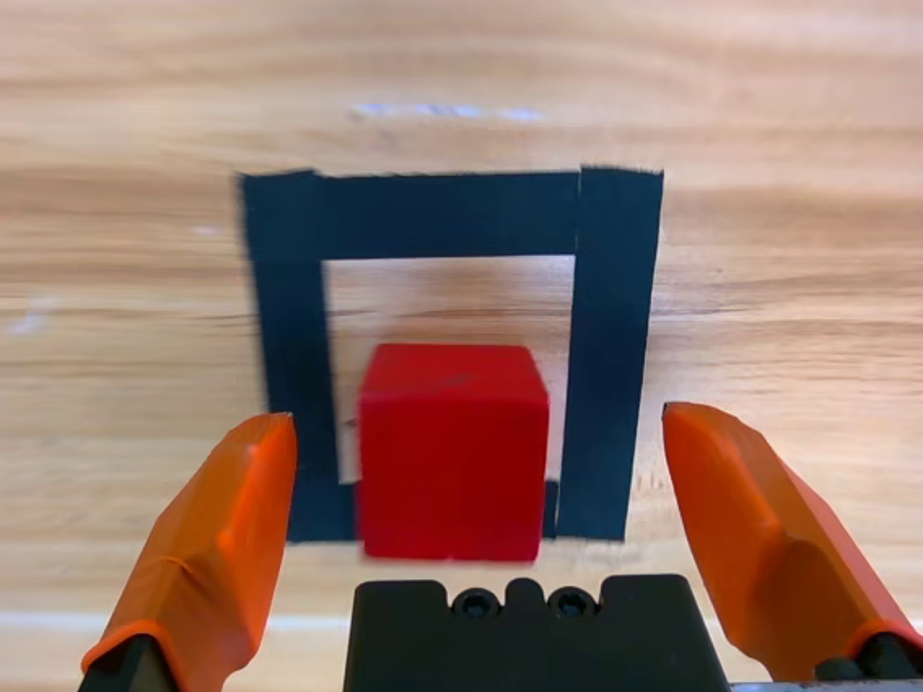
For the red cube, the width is 38 millimeters.
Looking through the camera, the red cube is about 131 millimeters away.
